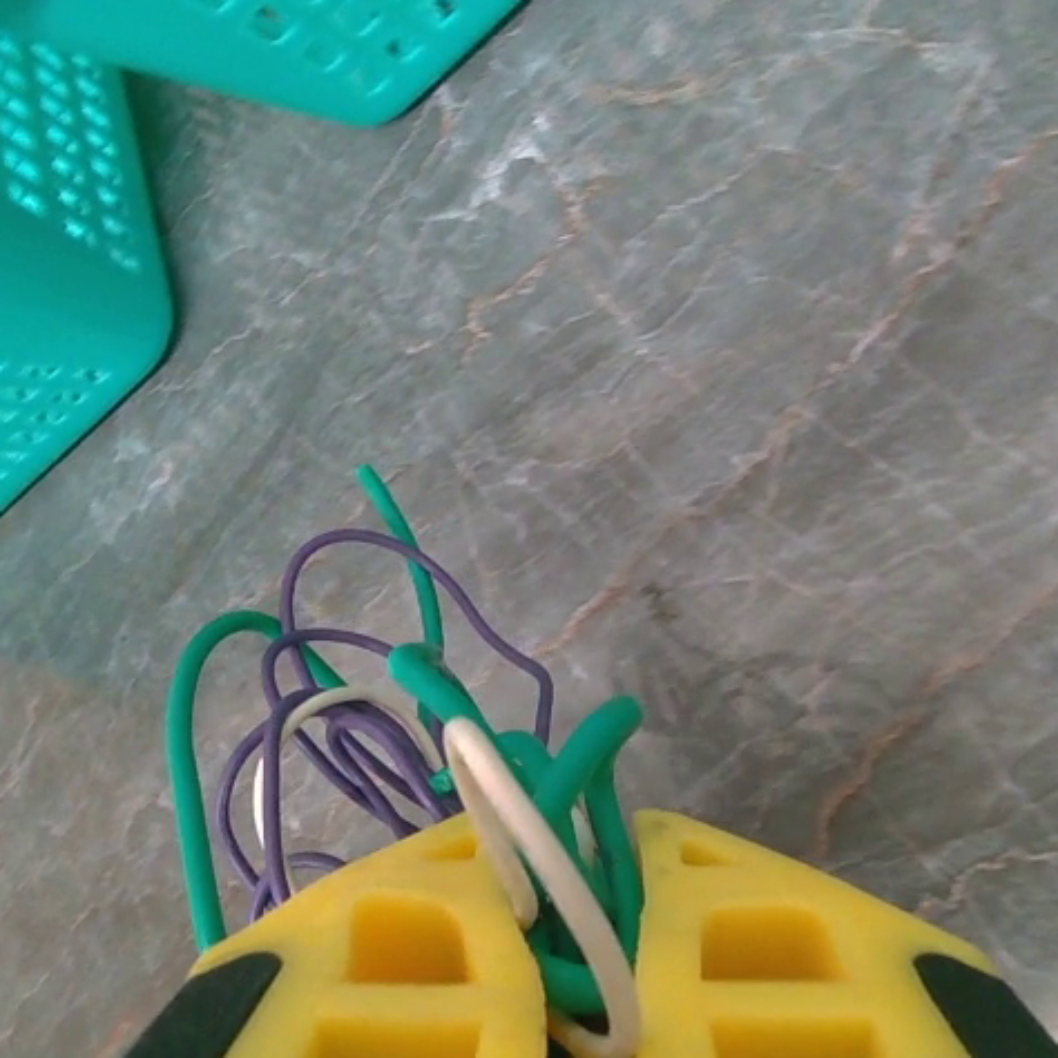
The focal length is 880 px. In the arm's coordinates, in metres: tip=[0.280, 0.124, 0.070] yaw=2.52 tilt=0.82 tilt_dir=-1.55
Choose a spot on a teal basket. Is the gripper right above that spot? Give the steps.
Teal basket: at (21, 313)
Where the gripper would land: (786, 795)
Offset right in the image: about -0.157 m
Offset up in the image: about 0.101 m
Image right, in the arm's axes = (cos(yaw), sin(yaw)) = (cos(2.52), sin(2.52)) = (-0.813, 0.582)
Image up, in the arm's axes = (-sin(yaw), cos(yaw)) = (-0.582, -0.813)
Move = offset right * image right + offset up * image up = -0.157 * (-0.813, 0.582) + 0.101 * (-0.582, -0.813) = (0.069, -0.173) m
New position = tip + move = (0.280, 0.124) + (0.069, -0.173) = (0.349, -0.049) m
Length of the move = sqrt(0.069^2 + (-0.173)^2) = 0.186 m
Lined up (within 0.02 m)? 0.186 >= 0.02, so no
